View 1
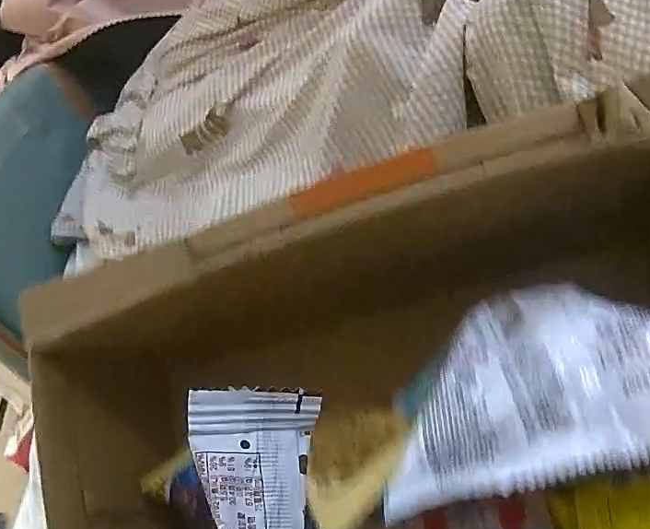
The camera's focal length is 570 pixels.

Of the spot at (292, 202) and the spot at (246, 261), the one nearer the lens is the spot at (246, 261).
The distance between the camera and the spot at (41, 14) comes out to 77.7 cm.
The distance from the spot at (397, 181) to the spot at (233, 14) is 37.1 cm.
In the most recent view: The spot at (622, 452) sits 13.6 cm from the camera.
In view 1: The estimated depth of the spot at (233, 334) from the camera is 27.4 cm.
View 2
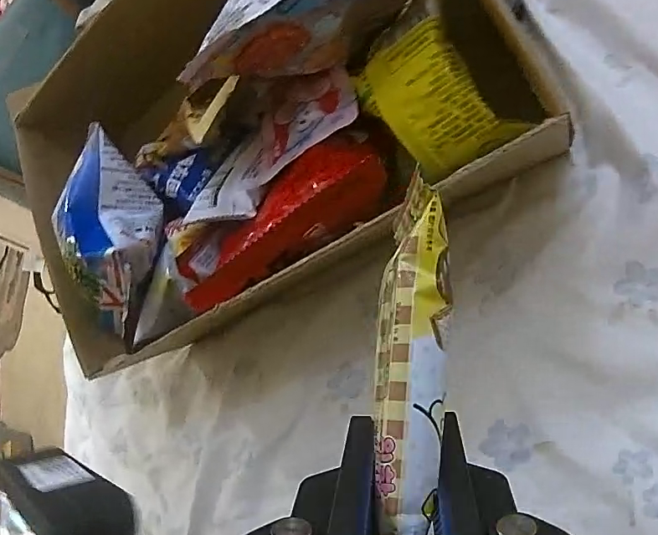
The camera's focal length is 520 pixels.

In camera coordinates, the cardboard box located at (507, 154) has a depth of 17.4 cm.
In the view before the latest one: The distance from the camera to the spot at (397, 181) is 35.8 cm.
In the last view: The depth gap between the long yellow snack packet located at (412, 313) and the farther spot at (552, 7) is 16.3 cm.
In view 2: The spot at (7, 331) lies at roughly 207.5 cm from the camera.
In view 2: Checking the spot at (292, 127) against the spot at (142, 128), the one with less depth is the spot at (292, 127).
